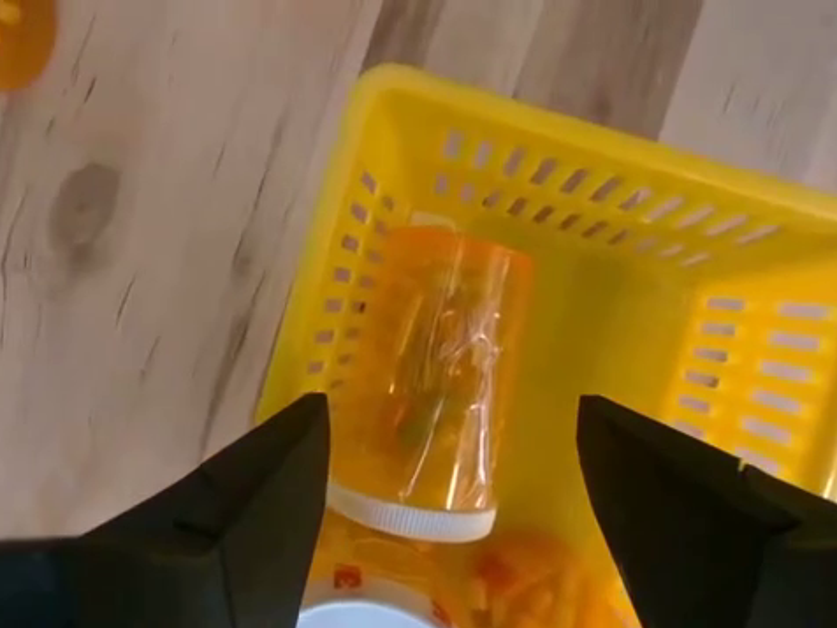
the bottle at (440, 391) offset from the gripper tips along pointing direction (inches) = 0.8
